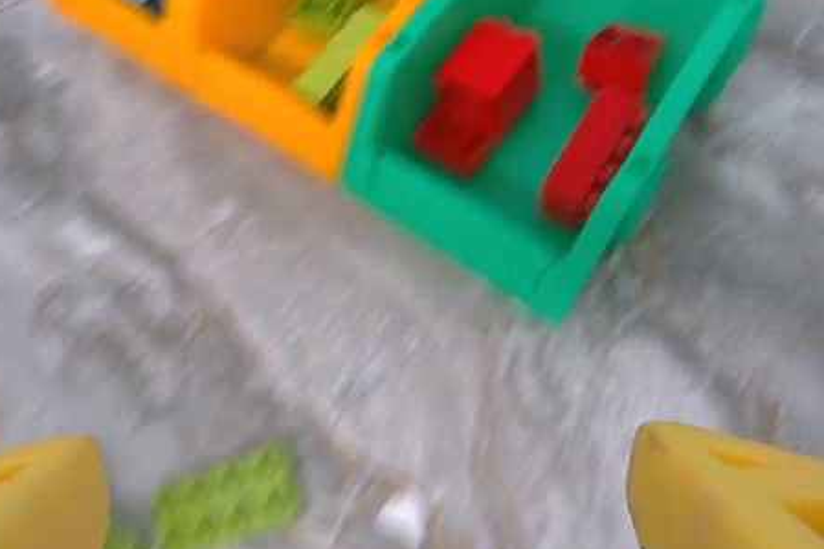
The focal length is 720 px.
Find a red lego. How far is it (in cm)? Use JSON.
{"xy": [602, 140], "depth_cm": 32.2}
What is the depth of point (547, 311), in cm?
29.5
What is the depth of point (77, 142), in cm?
43.3
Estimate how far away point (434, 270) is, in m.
0.348
